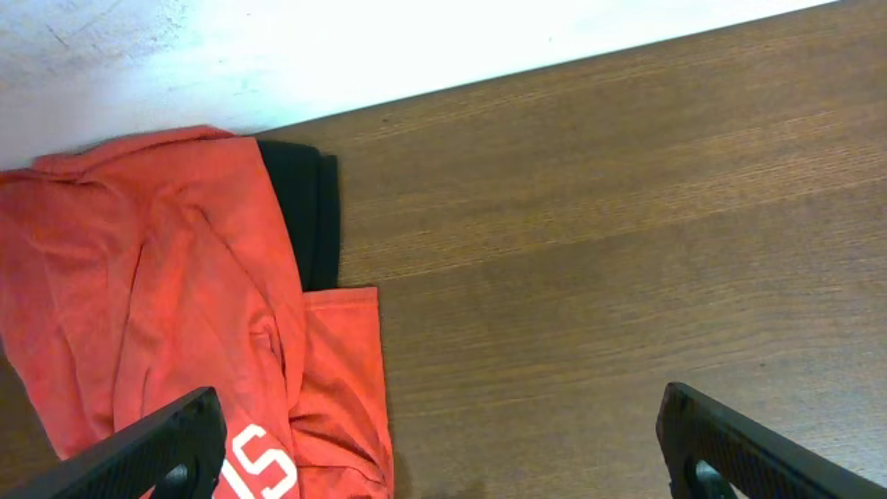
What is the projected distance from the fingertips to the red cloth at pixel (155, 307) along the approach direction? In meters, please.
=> 0.211 m ahead.
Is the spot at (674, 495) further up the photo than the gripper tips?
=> No.
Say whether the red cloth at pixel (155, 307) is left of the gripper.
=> Yes.
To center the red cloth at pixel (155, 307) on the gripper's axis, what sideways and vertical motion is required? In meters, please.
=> Move 0.217 m to the left and 0.114 m down.
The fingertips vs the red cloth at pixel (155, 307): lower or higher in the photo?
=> In the photo, the fingertips appear lower than the red cloth at pixel (155, 307).
